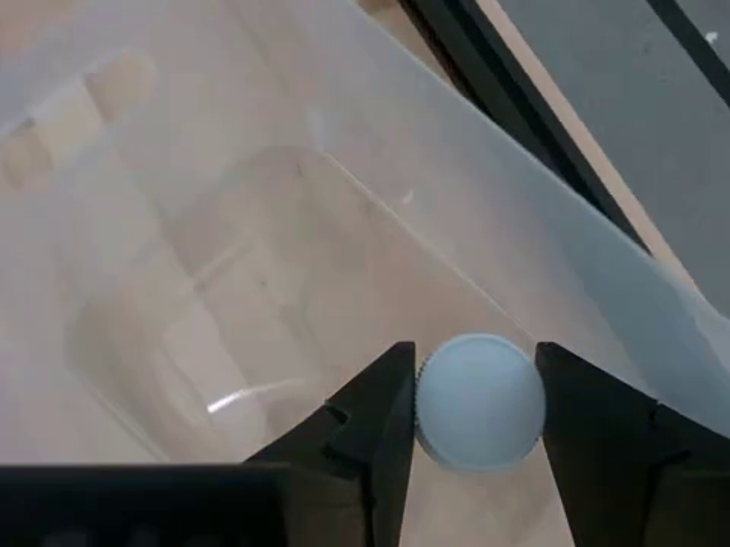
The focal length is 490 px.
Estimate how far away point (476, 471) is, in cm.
9.1
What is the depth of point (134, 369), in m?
0.175
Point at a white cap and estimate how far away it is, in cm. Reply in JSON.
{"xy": [479, 397], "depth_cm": 9.4}
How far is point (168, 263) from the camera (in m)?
0.185
